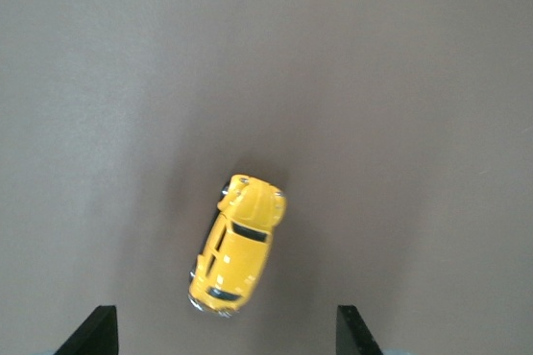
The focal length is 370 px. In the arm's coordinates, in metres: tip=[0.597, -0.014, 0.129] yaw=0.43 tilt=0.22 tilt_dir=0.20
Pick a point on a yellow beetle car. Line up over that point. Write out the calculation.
Yellow beetle car: pixel (224, 276)
Spot straight below the gripper: (203, 230)
Error right in the image ≈ 0.011 m
Error up in the image ≈ -0.026 m
Image right, in the arm's axes = (cos(yaw), sin(yaw)) = (cos(0.43), sin(0.43)) = (0.909, 0.417)
Image up, in the arm's axes = (-sin(yaw), cos(yaw)) = (-0.417, 0.909)
Move = error right * image right + error up * image up = 0.011 * (0.909, 0.417) + (-0.026) * (-0.417, 0.909) = (0.021, -0.019) m
Target = tip + move = (0.597, -0.014) + (0.021, -0.019) = (0.618, -0.033) m
Distance to move = sqrt(0.021^2 + (-0.019)^2) = 0.028 m
Lined up already (within 0.02 m)? 0.028 >= 0.02, so no
